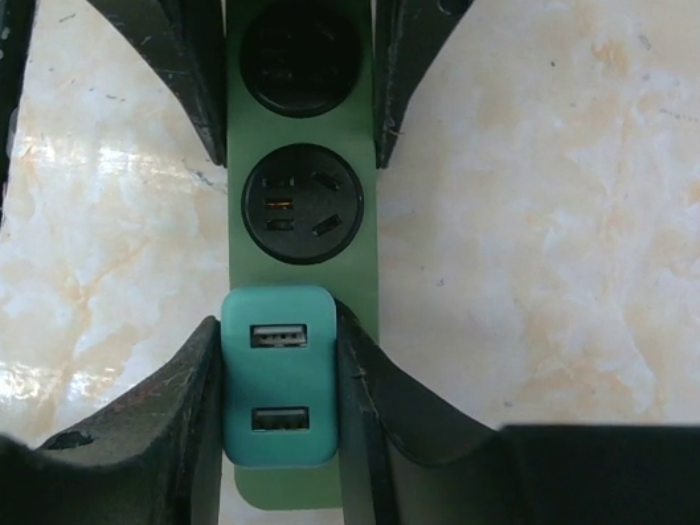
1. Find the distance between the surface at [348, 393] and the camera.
roughly 3.7 in
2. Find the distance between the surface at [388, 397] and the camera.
roughly 3.6 in
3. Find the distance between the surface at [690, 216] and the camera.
roughly 8.7 in
